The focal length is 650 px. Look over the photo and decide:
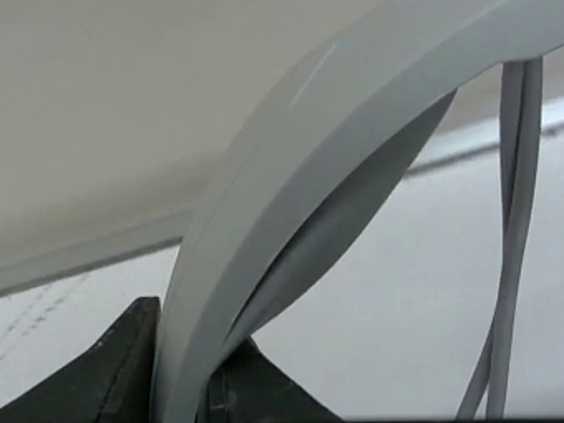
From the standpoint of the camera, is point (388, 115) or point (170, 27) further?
point (170, 27)

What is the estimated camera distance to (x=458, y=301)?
422 mm

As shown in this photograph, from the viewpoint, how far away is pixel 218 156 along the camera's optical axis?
502 mm

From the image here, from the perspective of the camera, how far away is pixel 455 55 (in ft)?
0.288

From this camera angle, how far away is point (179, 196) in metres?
0.535

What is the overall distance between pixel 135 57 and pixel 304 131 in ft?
1.089

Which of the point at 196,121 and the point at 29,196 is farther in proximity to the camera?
the point at 29,196

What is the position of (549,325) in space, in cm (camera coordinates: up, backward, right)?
(-6.9, -39.8, 15.9)

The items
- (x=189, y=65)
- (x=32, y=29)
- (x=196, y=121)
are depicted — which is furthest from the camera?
(x=196, y=121)

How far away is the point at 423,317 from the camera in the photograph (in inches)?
16.69

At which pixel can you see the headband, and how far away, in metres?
[347, 120], 0.088 metres

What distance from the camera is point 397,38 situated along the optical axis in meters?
0.092

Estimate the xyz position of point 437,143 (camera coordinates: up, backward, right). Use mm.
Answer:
(49, -486, 111)

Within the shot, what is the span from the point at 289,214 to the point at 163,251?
0.435 meters

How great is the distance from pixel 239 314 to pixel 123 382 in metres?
0.020

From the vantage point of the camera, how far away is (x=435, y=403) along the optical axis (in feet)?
1.302

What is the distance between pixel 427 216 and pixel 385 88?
379 millimetres

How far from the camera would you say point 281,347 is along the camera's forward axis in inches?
17.50
